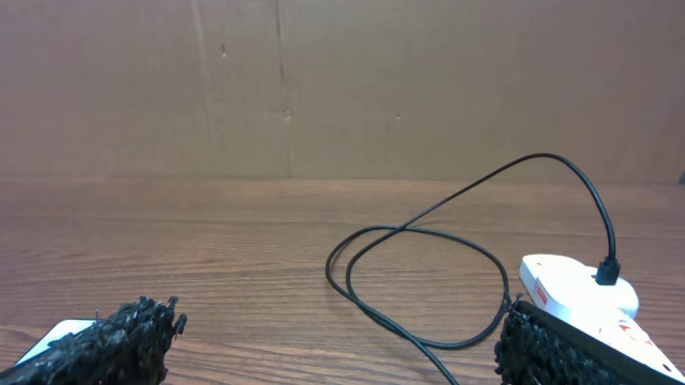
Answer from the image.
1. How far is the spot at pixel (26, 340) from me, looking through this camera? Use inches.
12.9 inches
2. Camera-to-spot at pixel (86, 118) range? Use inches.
25.5 inches
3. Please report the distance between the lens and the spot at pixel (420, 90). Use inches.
21.9 inches
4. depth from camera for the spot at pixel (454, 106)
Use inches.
22.1 inches
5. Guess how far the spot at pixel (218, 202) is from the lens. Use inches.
22.4 inches
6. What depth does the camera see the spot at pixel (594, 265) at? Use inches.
15.4 inches
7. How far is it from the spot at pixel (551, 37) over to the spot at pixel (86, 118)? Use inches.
31.8 inches
